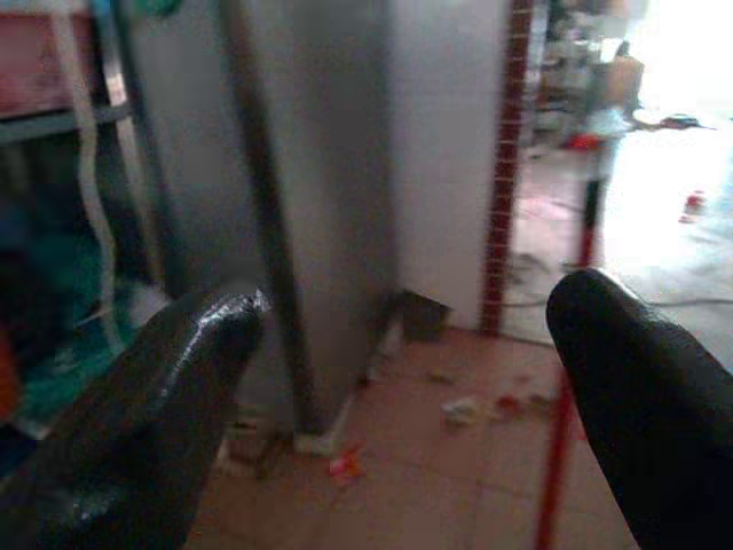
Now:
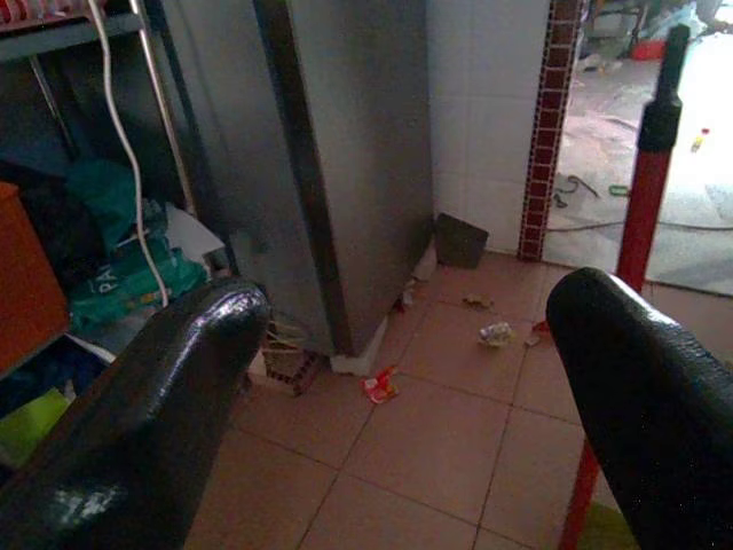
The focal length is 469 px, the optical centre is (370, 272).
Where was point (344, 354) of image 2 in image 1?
[308, 433]
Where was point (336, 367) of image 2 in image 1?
[299, 447]
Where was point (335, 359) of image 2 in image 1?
[298, 438]
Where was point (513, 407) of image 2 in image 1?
[480, 486]
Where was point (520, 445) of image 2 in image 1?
[489, 526]
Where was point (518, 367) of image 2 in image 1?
[483, 443]
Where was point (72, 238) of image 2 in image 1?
[33, 317]
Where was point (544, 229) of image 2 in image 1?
[502, 305]
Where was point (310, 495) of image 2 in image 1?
out of view
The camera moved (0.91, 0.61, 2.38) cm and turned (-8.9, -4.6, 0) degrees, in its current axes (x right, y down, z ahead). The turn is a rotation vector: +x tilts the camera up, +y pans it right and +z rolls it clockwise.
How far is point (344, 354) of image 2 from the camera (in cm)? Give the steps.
Same point in image 1: (308, 433)
Lens distortion: small
Corrected for the turn = (308, 433) rotated by (8.9, 4.6, 0) degrees = (348, 354)
Disparity in x = 348 - 344 = 4 px, too small to triangulate
Depth ≈ 106.9 cm
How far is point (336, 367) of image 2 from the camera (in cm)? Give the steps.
Same point in image 1: (299, 447)
Lens distortion: small
Corrected for the turn = (299, 447) rotated by (8.9, 4.6, 0) degrees = (339, 367)
Disparity in x = 339 - 336 = 3 px, too small to triangulate
Depth ≈ 114.1 cm
